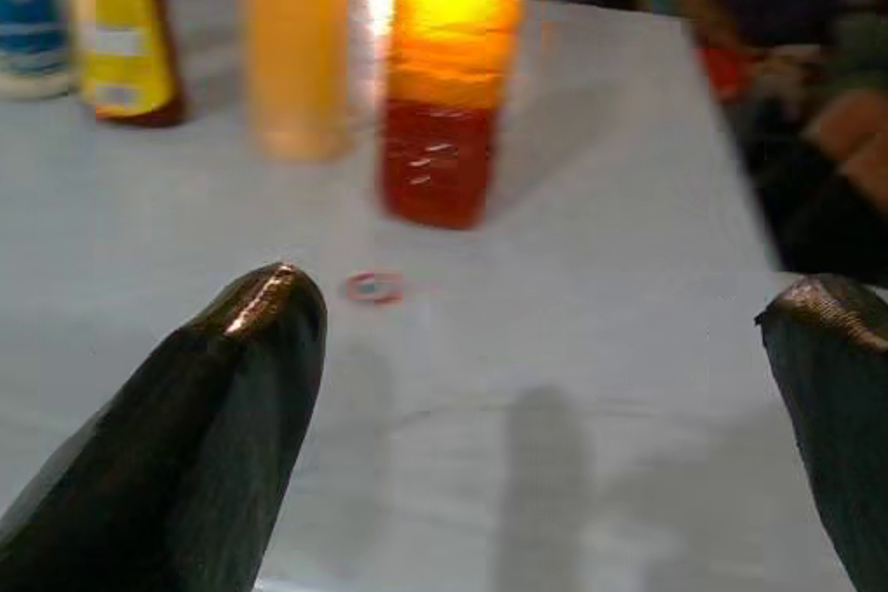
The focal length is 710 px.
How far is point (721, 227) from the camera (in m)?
0.362
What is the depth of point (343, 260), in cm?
29.5
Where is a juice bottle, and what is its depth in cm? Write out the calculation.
Pixel: (453, 28)
Opposite edges: (389, 33), (514, 44)
Size in the image = √((514 - 389)² + (44 - 33)²) = 125 px
Actual size ≈ 5.1 cm
Distance = focal length × actual size / size in the image = 710 × 5.1 / 125 = 29.0 cm
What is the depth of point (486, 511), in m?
0.192
